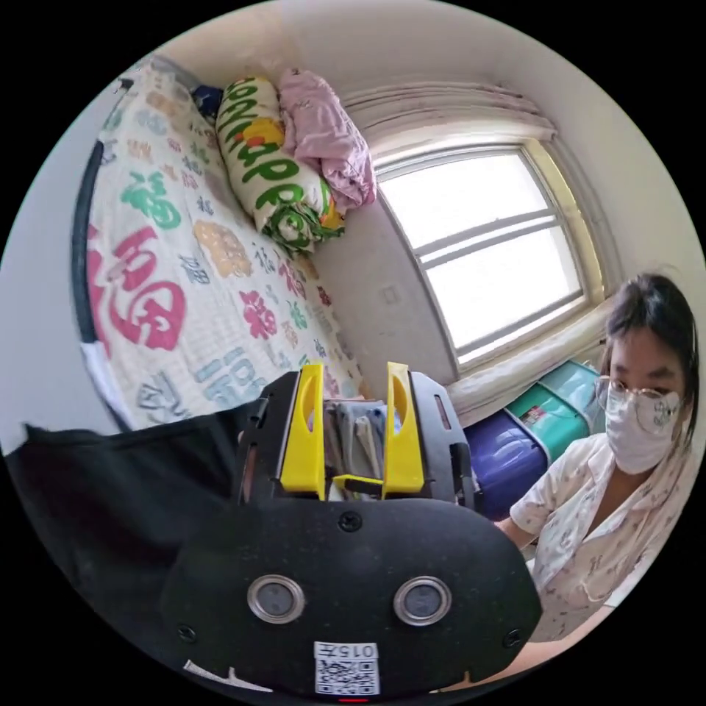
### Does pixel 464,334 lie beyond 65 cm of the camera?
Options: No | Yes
Yes

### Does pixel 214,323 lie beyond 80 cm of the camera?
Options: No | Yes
No

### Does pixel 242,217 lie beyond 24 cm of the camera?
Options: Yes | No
Yes

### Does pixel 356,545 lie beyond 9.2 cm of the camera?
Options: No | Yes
No

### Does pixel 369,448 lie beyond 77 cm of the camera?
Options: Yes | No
No

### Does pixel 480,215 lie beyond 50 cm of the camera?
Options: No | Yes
Yes

